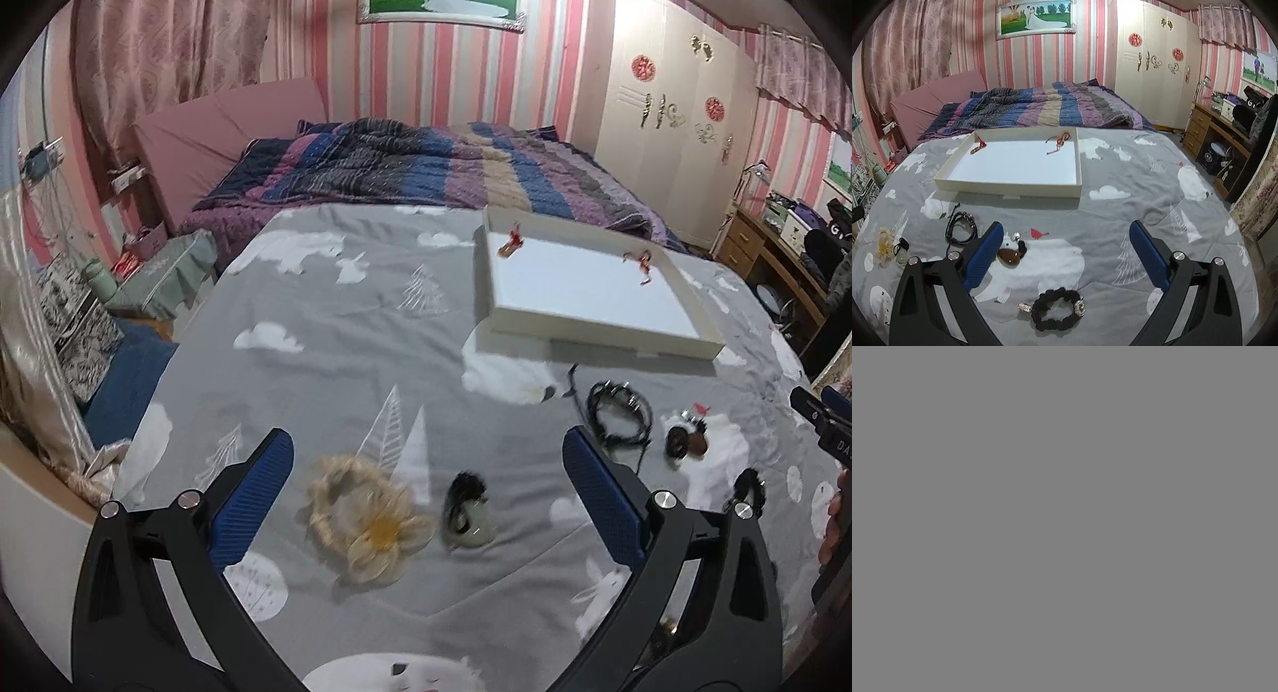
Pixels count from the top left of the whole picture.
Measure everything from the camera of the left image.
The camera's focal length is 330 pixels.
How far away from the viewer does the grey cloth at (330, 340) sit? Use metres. 0.305m
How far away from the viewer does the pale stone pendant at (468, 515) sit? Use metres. 0.196m
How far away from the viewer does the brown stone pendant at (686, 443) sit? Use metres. 0.220m
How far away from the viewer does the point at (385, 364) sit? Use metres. 0.291m
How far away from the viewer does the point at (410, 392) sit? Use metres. 0.272m
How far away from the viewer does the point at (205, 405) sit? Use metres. 0.242m
